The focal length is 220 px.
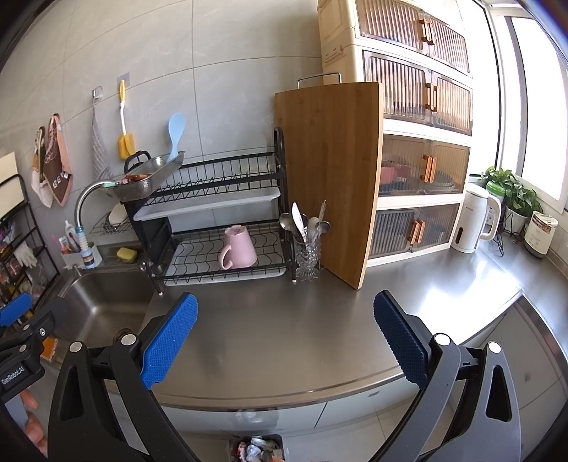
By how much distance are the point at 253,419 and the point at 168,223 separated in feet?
2.29

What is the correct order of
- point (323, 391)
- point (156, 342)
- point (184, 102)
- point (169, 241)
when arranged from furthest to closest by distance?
point (169, 241)
point (184, 102)
point (323, 391)
point (156, 342)

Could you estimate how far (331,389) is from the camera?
0.33 metres

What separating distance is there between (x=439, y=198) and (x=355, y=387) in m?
0.57

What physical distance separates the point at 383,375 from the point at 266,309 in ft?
1.04

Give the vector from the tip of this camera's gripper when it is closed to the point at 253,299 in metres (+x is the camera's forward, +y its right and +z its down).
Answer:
(0.417, -0.080, 0.134)

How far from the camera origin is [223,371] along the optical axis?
37.0cm

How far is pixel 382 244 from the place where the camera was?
23.54 inches

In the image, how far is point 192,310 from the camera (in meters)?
0.10

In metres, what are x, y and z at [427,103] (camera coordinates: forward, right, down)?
(0.394, 0.367, -0.331)

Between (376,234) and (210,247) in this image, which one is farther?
(210,247)

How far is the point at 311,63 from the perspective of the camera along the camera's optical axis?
1.696 ft

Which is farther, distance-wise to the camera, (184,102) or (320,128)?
(184,102)

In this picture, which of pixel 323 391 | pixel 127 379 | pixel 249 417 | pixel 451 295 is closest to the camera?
pixel 127 379

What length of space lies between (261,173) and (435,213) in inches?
23.14

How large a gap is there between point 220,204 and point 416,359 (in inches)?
17.93

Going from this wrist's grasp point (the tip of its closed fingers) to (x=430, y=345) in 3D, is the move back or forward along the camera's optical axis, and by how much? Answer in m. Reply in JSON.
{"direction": "back", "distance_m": 0.066}

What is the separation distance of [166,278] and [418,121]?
0.78m

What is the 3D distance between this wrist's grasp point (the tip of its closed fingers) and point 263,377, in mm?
338

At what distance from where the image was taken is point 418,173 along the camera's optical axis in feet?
1.63

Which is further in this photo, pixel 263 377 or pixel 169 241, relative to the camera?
pixel 169 241

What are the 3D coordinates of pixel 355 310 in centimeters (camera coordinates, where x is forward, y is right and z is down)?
(49.2, 17.5, 18.7)

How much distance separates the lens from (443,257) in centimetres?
62.2

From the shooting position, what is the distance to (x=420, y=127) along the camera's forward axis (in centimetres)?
42.4

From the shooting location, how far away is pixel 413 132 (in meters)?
0.43

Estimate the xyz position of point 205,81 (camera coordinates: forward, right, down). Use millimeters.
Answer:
(510, -237, -459)

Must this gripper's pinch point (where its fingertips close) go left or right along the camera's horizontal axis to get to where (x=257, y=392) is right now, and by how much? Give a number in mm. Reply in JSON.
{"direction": "left", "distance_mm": 50}
